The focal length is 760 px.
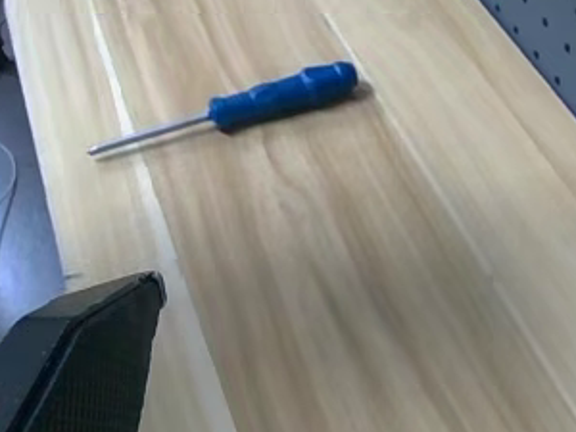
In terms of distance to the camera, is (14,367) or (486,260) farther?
(486,260)

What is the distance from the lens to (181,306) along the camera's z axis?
0.362 m

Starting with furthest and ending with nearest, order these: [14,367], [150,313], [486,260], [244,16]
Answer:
[244,16], [486,260], [150,313], [14,367]

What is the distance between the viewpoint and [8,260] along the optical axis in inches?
48.70

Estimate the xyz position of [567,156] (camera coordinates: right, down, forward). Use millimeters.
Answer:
(153, -33, 402)

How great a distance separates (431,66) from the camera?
0.453 meters

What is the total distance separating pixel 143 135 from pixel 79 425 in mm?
358

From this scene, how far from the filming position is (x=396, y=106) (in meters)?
0.434

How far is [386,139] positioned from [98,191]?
0.515ft

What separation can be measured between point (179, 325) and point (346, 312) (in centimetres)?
7.8

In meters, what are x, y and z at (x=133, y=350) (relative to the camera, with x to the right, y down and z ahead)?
(-0.019, 0.017, 0.095)

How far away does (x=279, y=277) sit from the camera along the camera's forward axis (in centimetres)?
36.8

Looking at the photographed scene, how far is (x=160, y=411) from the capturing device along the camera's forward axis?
0.330m

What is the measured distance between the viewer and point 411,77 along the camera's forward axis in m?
0.447

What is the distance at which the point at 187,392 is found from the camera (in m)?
0.334

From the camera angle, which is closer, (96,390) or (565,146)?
(96,390)

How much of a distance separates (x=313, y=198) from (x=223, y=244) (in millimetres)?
53

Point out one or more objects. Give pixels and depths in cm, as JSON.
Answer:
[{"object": "small blue-handled screwdriver", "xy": [227, 106], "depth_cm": 42.1}]
